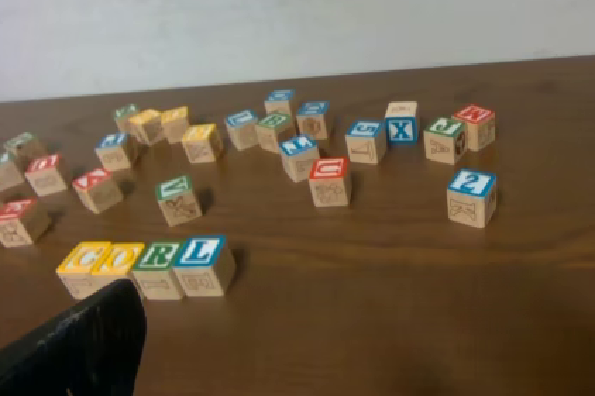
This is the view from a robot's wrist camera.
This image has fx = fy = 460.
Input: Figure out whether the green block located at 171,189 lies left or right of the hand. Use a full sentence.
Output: With respect to the fingers, the green block located at 171,189 is located on the left.
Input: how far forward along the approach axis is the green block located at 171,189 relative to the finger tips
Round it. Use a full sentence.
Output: Looking down the gripper's axis, the fingertips are behind the green block located at 171,189 by 27 centimeters.
